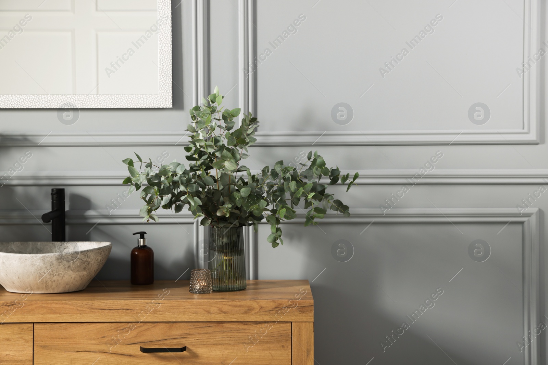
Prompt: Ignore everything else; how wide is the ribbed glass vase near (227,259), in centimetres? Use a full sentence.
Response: In reality, the ribbed glass vase near (227,259) is 11.3 cm wide.

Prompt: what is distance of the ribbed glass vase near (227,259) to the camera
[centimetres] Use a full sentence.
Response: From the lens, the ribbed glass vase near (227,259) is about 150.9 cm away.

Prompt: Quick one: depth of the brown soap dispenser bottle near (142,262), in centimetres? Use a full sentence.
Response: The brown soap dispenser bottle near (142,262) has a depth from the camera of 160.2 cm.

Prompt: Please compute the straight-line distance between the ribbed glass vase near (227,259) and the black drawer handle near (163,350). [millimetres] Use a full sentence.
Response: The black drawer handle near (163,350) lies at a distance from the ribbed glass vase near (227,259) of about 324 mm.

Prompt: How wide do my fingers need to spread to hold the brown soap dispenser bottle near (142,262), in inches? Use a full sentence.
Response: Edge to edge, the brown soap dispenser bottle near (142,262) spans 2.9 in.

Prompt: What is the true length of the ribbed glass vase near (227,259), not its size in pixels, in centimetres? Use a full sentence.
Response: The longest visible dimension of the ribbed glass vase near (227,259) is 20.0 cm.

